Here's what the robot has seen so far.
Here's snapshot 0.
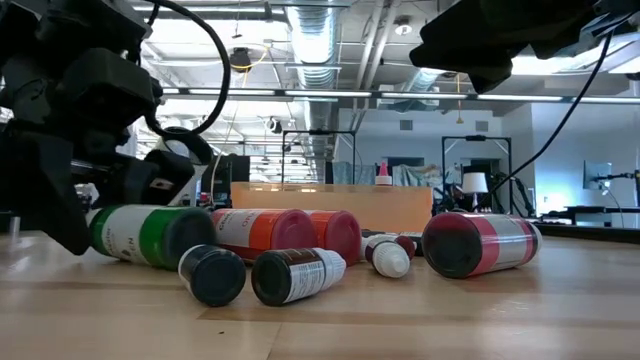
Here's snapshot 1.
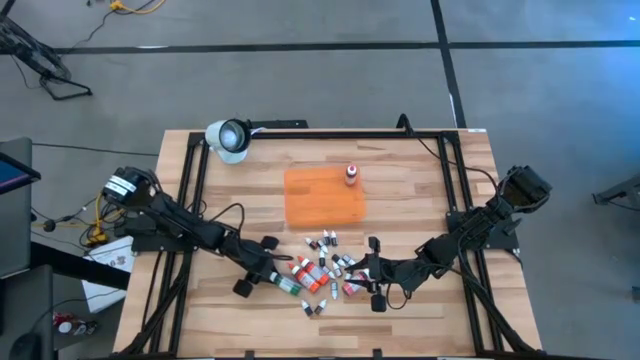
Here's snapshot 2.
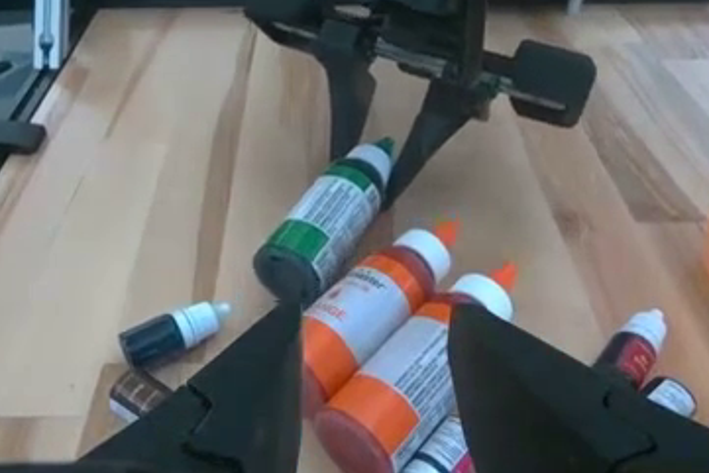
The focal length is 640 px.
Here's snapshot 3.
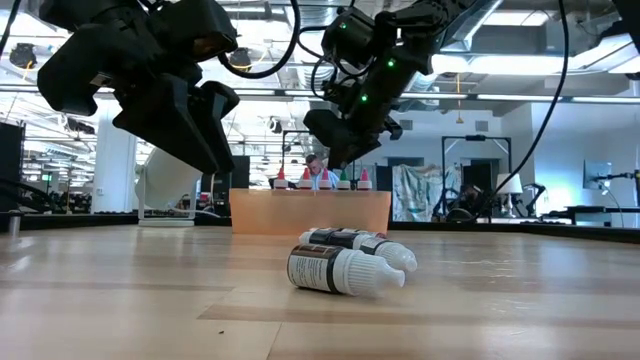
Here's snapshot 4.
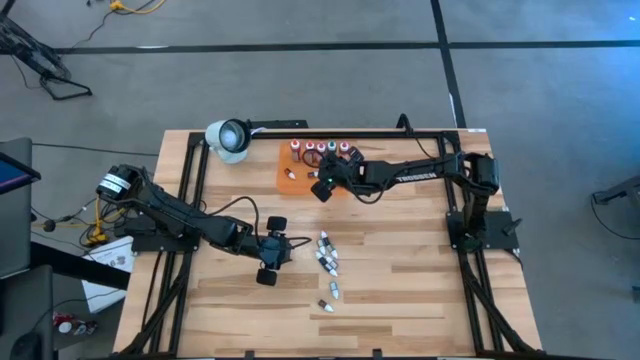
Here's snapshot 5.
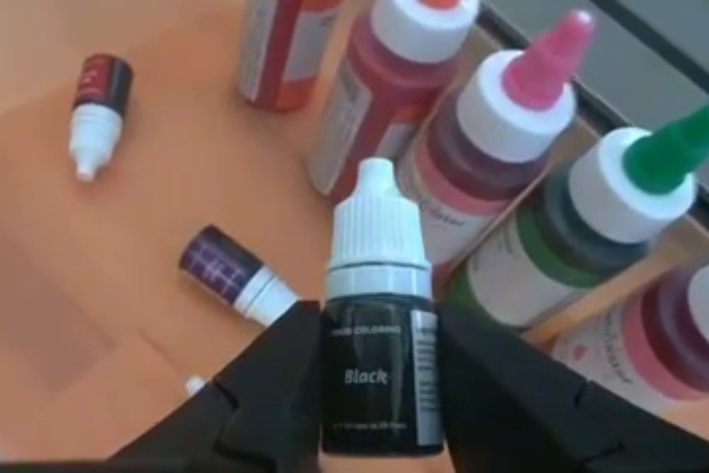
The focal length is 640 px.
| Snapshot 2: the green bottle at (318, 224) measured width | 3.6 cm |
